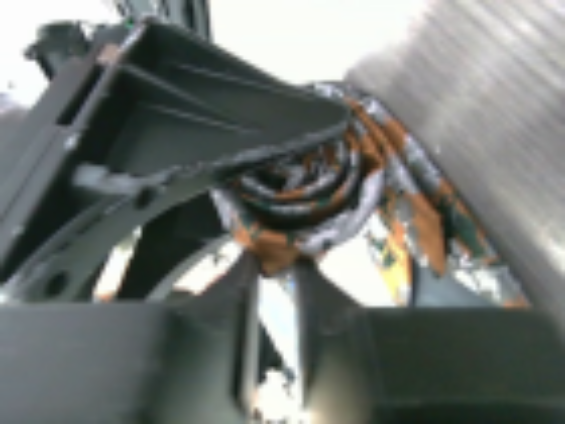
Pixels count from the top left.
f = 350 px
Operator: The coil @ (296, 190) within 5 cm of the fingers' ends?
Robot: Yep.
